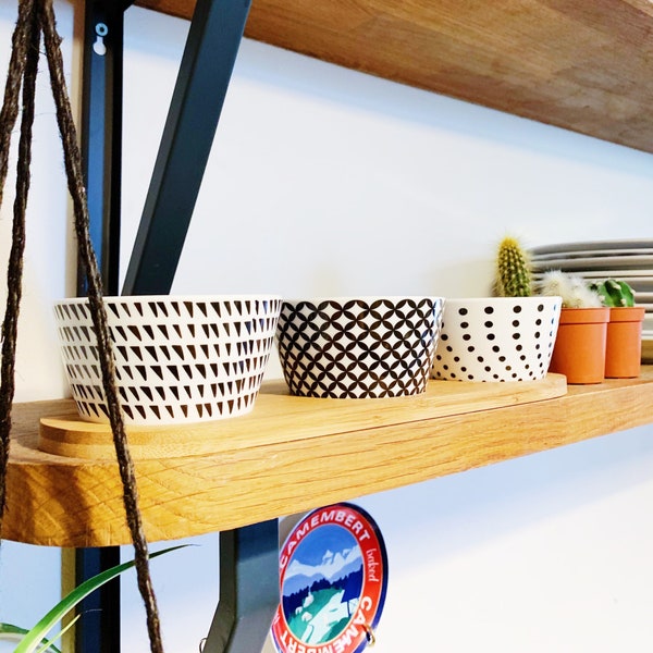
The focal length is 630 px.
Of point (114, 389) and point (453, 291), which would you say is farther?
point (453, 291)

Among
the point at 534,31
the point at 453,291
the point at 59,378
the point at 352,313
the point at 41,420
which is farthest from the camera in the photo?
the point at 453,291

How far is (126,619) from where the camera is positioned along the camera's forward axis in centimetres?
52

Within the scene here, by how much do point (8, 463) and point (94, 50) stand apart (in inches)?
13.9

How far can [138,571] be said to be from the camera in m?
0.24

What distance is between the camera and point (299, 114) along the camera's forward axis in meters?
0.63

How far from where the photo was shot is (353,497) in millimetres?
343

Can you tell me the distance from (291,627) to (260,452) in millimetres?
409

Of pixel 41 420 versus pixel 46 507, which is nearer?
pixel 46 507

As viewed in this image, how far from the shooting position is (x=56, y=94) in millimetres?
243

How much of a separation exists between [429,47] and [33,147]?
38cm

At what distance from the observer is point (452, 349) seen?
0.51 metres

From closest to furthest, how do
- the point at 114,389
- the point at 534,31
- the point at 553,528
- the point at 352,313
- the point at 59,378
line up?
the point at 114,389
the point at 352,313
the point at 59,378
the point at 534,31
the point at 553,528

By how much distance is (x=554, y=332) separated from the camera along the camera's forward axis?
518 millimetres

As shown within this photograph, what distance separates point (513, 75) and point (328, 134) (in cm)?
22

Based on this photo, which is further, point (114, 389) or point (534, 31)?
point (534, 31)

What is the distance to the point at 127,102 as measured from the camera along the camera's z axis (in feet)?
1.70

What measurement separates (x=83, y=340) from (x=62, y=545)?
0.10 meters

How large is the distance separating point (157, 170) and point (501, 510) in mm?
654

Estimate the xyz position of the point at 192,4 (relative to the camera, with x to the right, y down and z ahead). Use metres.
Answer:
(-0.11, -0.26, 0.51)

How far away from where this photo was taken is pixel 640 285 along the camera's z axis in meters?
0.73

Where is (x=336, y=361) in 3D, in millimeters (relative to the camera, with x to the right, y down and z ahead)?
(7, 23, 415)

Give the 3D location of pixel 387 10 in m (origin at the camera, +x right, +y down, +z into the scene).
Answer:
(0.05, -0.27, 0.54)
